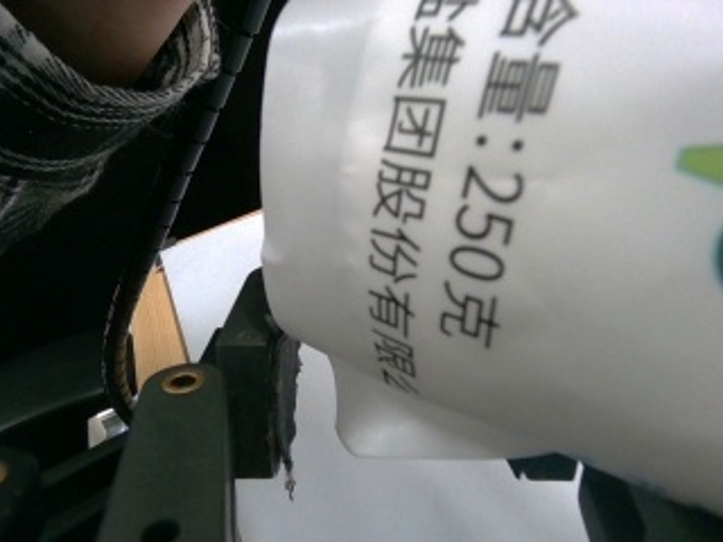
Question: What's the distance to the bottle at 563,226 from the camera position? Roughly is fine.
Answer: approx. 2 inches

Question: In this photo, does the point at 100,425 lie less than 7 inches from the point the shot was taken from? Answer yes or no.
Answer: no

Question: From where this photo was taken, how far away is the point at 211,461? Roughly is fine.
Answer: approx. 2 inches

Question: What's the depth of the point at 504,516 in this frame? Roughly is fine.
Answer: approx. 7 inches

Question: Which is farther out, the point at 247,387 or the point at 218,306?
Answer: the point at 218,306

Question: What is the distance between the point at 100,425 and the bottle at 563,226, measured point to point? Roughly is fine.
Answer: approx. 16 inches

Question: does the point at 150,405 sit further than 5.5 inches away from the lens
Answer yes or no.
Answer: no

